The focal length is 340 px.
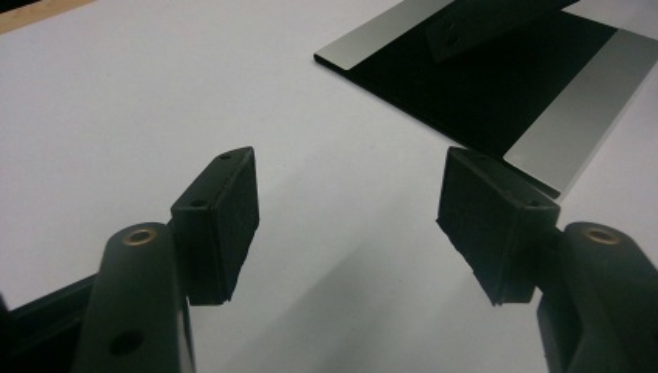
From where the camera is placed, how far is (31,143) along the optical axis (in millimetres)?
186

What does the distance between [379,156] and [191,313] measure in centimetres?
11.1

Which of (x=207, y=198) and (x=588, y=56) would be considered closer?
(x=207, y=198)

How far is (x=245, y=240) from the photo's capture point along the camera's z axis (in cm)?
9.8

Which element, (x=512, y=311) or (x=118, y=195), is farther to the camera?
(x=118, y=195)

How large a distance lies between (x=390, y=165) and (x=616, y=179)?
10.8 centimetres

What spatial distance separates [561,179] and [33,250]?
0.243 metres

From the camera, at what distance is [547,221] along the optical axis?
73 mm

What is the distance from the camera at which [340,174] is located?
0.167 metres

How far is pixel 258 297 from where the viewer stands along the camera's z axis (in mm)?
131

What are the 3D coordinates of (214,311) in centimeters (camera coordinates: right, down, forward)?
(-4.3, 4.8, 12.8)

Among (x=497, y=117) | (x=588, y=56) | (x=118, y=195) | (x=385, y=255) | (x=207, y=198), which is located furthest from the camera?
(x=588, y=56)

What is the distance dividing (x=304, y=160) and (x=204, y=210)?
0.334 feet

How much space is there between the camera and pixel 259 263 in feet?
0.457

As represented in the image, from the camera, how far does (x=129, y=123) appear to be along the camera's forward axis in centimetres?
19.4

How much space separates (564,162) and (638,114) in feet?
0.213

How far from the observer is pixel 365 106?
197 millimetres

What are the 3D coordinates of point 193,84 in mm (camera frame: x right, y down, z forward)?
(-86, -65, 215)

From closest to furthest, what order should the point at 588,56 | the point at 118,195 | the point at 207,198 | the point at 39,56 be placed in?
the point at 207,198
the point at 118,195
the point at 588,56
the point at 39,56

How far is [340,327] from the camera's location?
12.4cm

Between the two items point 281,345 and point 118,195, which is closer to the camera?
point 281,345

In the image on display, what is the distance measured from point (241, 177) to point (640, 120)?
0.217m

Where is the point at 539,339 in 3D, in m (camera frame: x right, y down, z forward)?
(0.076, 0.055, 0.119)
